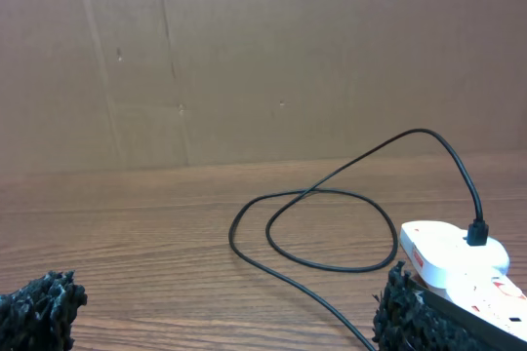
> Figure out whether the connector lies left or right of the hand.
Right
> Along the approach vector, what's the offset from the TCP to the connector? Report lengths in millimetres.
157 millimeters
